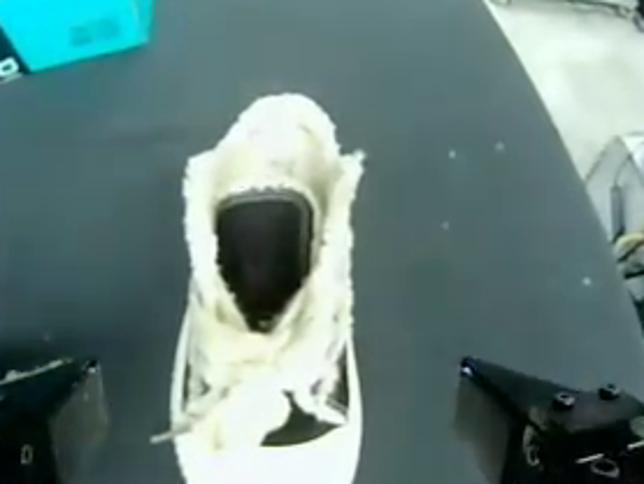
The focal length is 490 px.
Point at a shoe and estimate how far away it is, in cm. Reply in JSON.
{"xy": [266, 387], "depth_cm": 19.4}
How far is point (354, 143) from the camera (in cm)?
36.4
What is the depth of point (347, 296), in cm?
22.1
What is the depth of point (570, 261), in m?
0.30
